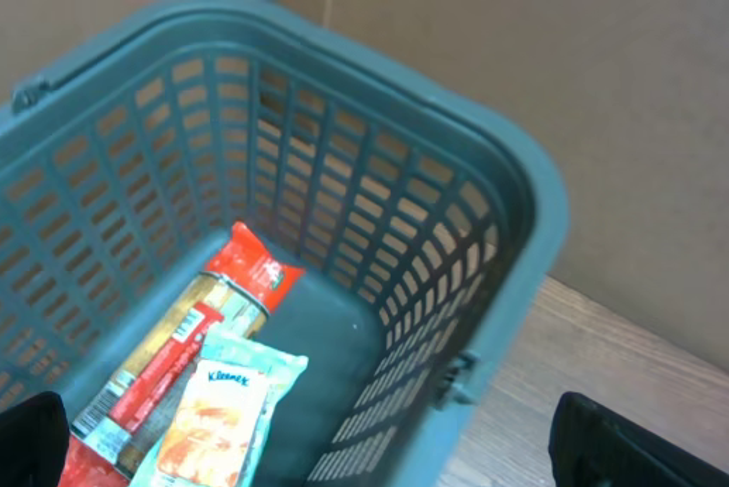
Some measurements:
Centering the claw on the grey basket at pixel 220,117 means moving it 7 centimetres to the left and 1 centimetre up.
The gripper's remaining advance to be level with the white barcode label at pixel 107,397 is 23 centimetres.
As far as I can tell, the grey basket is 39 centimetres from the camera.
To be in line with the white barcode label at pixel 107,397, the fingertips should slide 17 centimetres to the left.
